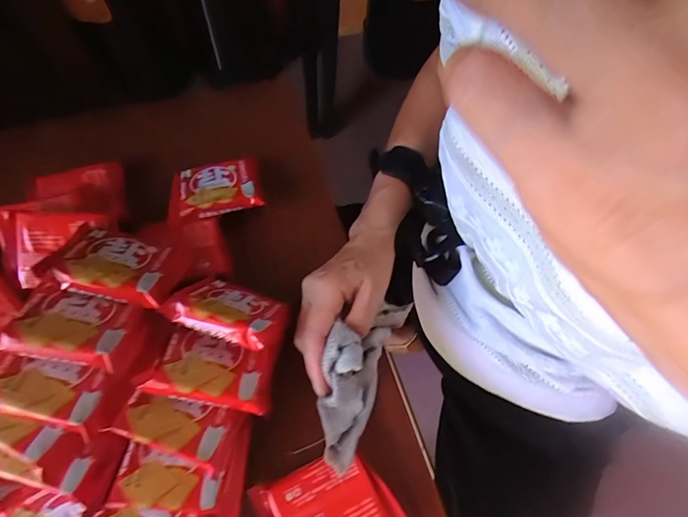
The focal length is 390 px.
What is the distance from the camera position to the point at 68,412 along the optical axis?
26.8 cm

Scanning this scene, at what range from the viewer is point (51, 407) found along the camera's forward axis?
0.873ft

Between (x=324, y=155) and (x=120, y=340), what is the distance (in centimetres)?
101.6

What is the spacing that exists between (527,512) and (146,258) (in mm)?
424

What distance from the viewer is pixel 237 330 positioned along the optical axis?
289 millimetres

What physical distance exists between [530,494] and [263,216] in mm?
377

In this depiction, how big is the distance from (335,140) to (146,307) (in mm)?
950

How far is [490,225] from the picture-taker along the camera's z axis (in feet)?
0.932

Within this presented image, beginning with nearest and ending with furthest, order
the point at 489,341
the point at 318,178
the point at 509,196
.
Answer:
the point at 509,196
the point at 489,341
the point at 318,178

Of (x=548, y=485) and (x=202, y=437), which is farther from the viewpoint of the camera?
(x=548, y=485)

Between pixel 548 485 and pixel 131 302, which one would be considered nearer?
pixel 131 302

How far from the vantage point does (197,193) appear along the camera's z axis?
378mm

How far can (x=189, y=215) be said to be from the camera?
0.372 m

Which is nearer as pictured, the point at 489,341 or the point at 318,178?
the point at 489,341

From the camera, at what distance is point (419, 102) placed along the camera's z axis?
39.9 cm

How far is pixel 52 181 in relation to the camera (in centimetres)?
39.9

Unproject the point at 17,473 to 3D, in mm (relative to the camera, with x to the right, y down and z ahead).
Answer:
(-224, 148, 270)

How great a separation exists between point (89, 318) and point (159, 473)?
0.400 ft

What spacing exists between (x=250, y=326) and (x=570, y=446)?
1.125 feet

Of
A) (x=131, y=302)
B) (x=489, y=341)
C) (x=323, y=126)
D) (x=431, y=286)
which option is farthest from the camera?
(x=323, y=126)

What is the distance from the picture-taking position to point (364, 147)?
126.2 centimetres

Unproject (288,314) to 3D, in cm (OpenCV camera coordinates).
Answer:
(-4.9, 4.9, 34.7)

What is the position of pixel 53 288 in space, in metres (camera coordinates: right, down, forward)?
(-0.218, 0.022, 0.295)
